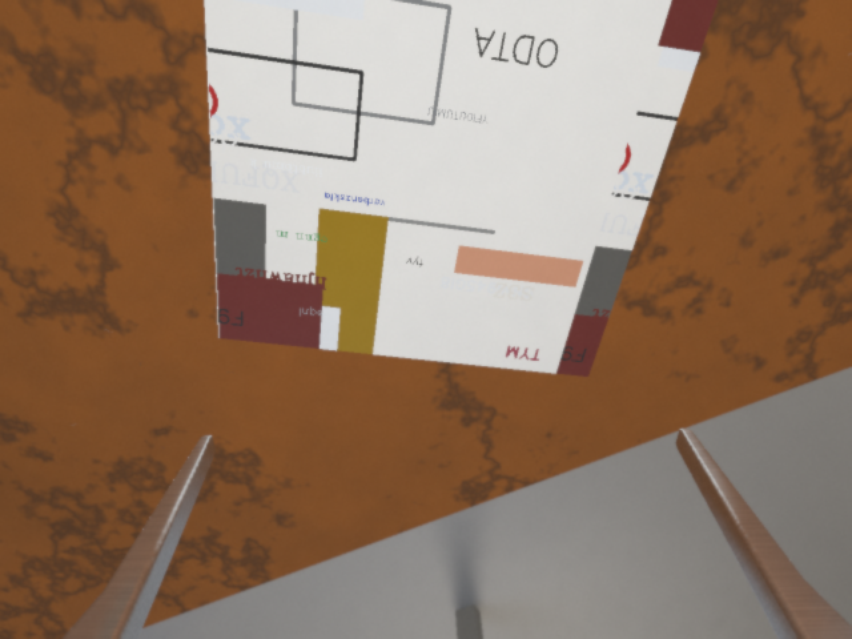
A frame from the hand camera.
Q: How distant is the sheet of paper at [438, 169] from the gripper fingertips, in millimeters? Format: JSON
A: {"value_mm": 181}
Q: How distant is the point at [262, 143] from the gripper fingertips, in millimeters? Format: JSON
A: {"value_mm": 197}
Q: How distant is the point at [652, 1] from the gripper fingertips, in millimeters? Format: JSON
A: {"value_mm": 217}
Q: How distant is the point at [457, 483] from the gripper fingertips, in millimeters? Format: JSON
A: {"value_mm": 272}
